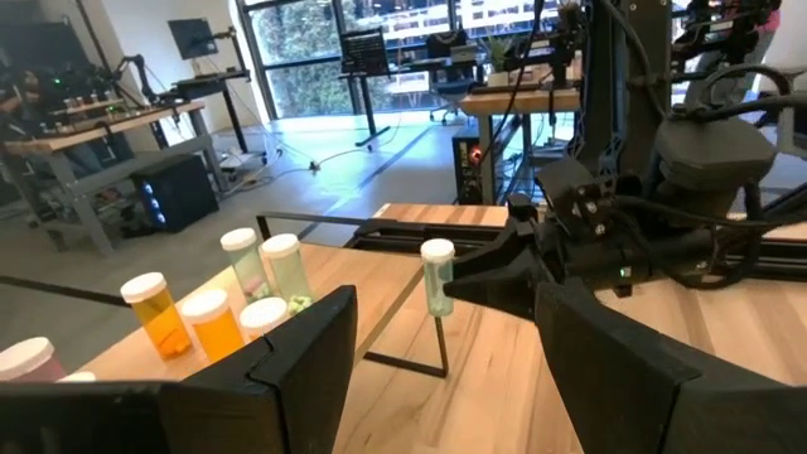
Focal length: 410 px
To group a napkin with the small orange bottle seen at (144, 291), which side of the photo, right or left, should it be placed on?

left

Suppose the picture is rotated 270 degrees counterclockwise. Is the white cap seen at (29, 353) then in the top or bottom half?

top

